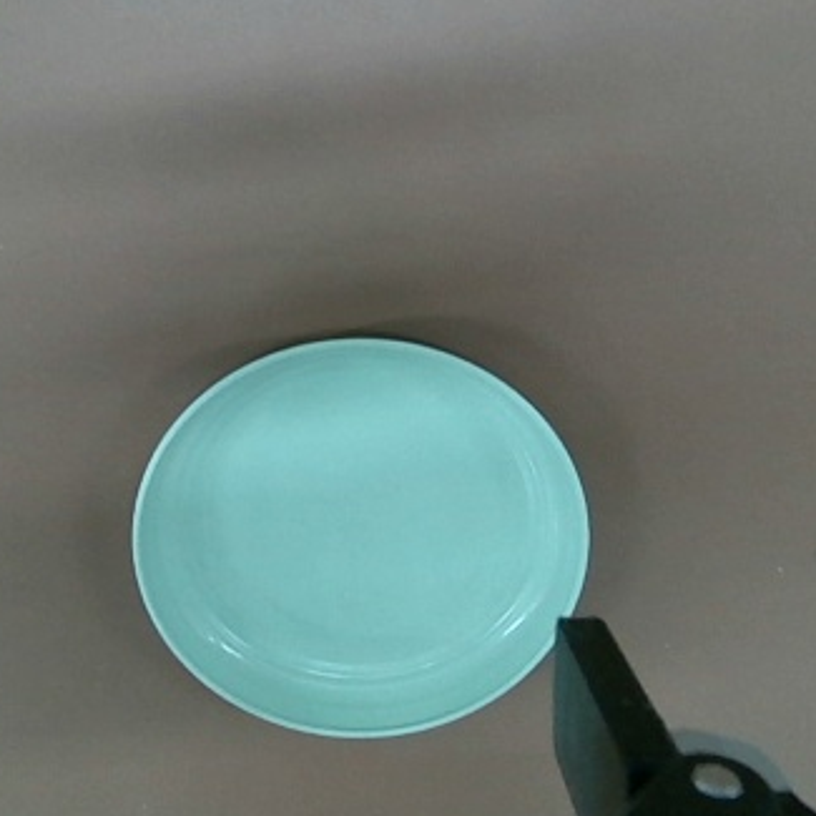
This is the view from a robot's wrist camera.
What's the sideways correction so the jaws line up with the green plate near (360, 533), in inches? Roughly is fine.

The left-right offset of the green plate near (360, 533) with respect to the end effector is 1 in right.

Along the gripper's forward direction, how far do the fingertips have left to the green plate near (360, 533), in inches? Roughly is fine.

Depth-wise, along the approach, the green plate near (360, 533) lies in front of the fingers by 11 in.

